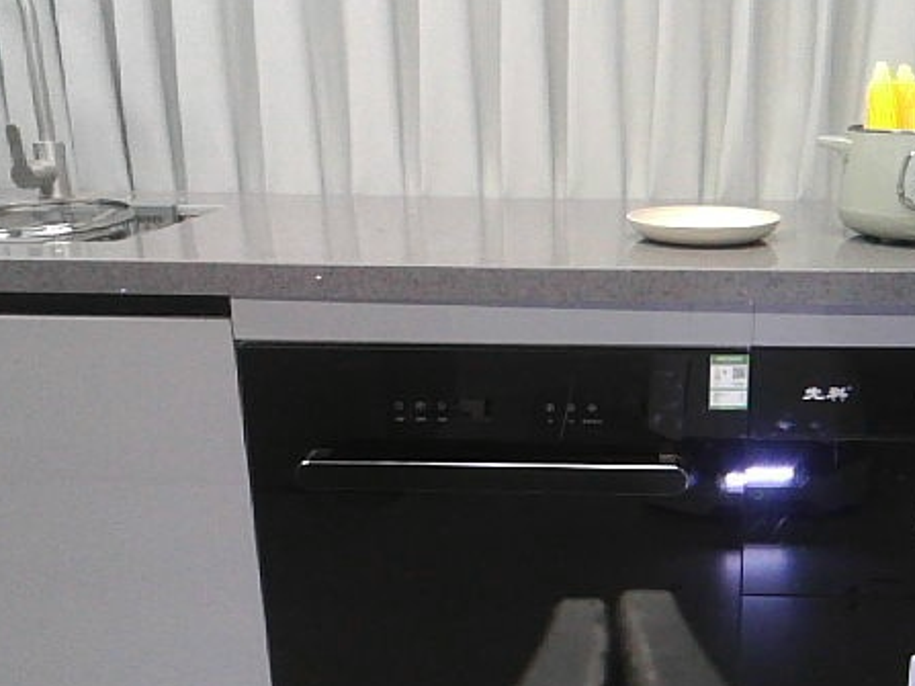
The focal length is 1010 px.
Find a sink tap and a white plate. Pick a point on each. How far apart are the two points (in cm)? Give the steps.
Sink tap: pixel (44, 170), depth ≈ 155.1 cm
White plate: pixel (662, 228), depth ≈ 121.4 cm
Offset in the image plane ≈ 93.4 cm
Depth offset = 155.1 - 121.4 = 33.7 cm
Straight-line distance = √(offset in the image plane² + depth offset²) = √(93.4² + 33.7²) = 99.3 cm
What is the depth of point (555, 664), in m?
0.098
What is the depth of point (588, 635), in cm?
10.5
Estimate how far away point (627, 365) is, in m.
1.140
